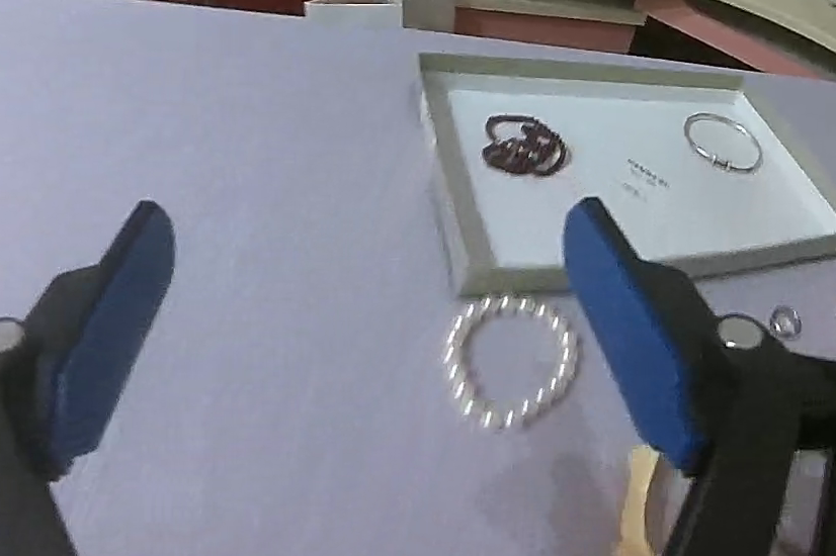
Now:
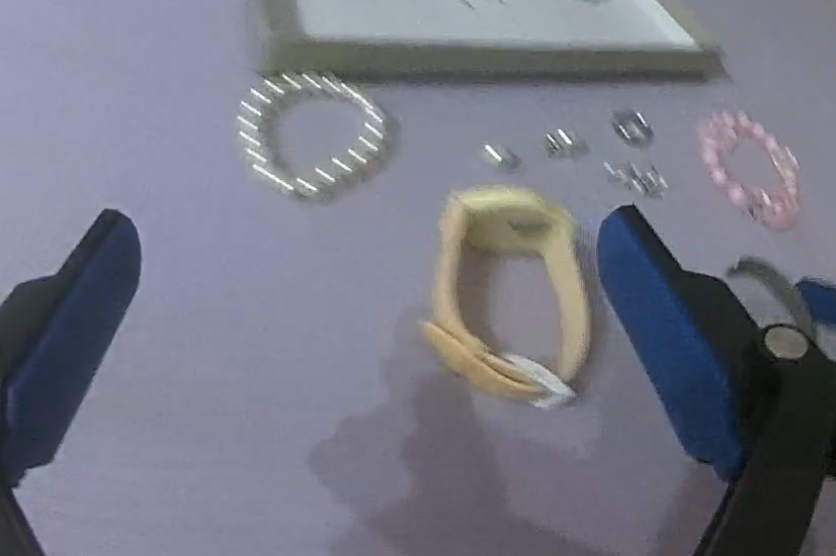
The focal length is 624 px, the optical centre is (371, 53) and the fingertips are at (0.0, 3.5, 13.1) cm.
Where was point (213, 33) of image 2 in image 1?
[397, 239]
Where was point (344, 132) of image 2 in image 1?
[535, 355]
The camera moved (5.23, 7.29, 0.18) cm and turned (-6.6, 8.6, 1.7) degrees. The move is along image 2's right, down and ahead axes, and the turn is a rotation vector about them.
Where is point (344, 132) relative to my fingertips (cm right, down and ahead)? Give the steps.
In image 1: (535, 355)
Lens distortion: too large to triangulate
Estimated depth ≈ 28.4 cm
Right of the camera = (x − centre x) × depth ÷ focal length = (344 − 371) × 28.4 ÷ 624 = -1.2 cm
Down from the camera = (y − centre y) × depth ÷ focal length = (132 − 53) × 28.4 ÷ 624 = 3.6 cm
Offset = (right, down, depth) − fingertips = (-1.2, 3.6, 28.4) − (0.0, 3.5, 13.1) = (-1.2, 0.1, 15.3) cm
Is that point where the fingertips would close? no
